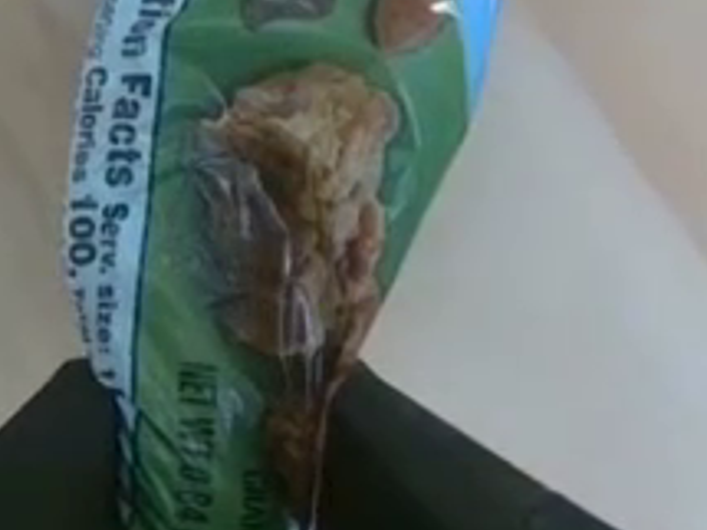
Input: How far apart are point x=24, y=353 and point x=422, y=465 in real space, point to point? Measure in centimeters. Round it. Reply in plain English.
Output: The estimated distance from point x=422, y=465 to point x=24, y=353 is 6 cm.
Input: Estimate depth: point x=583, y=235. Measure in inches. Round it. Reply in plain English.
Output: The distance from the camera to point x=583, y=235 is 6 in.
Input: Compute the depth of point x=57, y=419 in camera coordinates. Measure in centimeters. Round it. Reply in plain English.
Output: The distance between the lens and point x=57, y=419 is 9 cm.
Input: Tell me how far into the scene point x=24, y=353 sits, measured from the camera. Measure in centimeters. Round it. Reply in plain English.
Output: Measured from the camera, point x=24, y=353 is 13 cm away.
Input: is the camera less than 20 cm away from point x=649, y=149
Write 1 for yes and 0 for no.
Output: 1
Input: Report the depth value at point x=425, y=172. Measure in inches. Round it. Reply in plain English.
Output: The range from the camera to point x=425, y=172 is 4 in.
